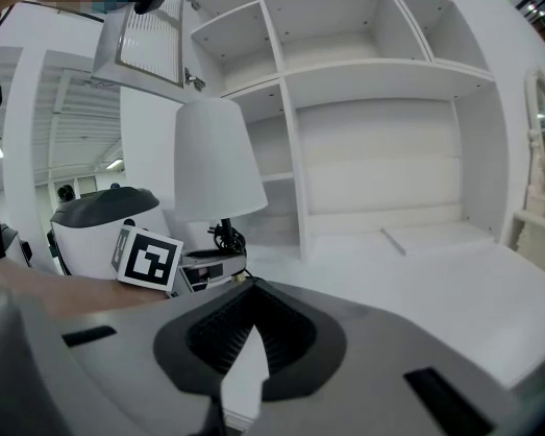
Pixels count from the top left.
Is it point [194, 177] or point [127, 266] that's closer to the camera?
point [127, 266]
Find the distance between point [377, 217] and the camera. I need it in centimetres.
58.2
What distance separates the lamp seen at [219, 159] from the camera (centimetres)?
19.4
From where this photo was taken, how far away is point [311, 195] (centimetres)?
64.1
